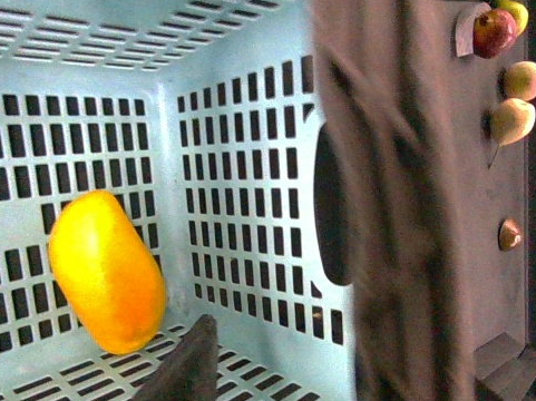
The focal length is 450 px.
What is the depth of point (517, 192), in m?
1.053
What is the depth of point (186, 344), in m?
0.093
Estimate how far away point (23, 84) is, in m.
0.282
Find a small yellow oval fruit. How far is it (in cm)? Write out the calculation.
Position in the image: (514, 117)
Edges: (496, 108), (526, 133)
Apparent span = √((526 − 496)² + (133 − 108)²) = 39 px
Actual span ≈ 7.5 cm
Distance from the camera = focal length × actual span ÷ apparent span = 450 × 7.5 ÷ 39 = 86.5 cm
